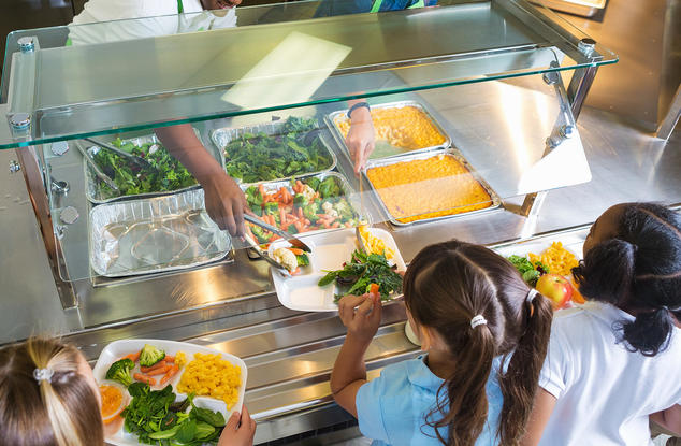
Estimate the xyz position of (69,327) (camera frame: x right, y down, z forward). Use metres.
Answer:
(-0.78, 0.30, 1.63)

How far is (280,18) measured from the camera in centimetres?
173

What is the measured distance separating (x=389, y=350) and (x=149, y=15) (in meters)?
1.32

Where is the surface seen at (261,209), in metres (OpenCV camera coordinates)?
(-0.23, -0.04, 1.62)

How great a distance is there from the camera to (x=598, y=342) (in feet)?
4.59

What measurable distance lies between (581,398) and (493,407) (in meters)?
0.29

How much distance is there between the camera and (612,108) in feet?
8.11

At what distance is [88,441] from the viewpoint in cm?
105

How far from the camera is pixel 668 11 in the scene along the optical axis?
2.24m

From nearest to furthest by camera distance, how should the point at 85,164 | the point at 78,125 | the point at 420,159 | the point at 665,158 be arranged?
the point at 78,125 < the point at 85,164 < the point at 420,159 < the point at 665,158

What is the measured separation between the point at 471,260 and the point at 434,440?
444 mm

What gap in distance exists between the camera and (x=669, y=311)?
4.32 ft

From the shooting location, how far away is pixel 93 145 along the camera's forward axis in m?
1.47

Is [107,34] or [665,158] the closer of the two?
[107,34]

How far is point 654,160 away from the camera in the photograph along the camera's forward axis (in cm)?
227

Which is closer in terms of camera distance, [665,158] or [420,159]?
[420,159]

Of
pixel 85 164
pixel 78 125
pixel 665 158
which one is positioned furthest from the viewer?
pixel 665 158

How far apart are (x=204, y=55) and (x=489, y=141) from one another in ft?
2.99

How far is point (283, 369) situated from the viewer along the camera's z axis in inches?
64.2

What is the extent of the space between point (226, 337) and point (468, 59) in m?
1.04

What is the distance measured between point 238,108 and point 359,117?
39cm

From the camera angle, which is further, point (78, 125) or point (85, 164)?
point (85, 164)

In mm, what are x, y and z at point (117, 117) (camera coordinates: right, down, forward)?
(-493, -233, 1254)
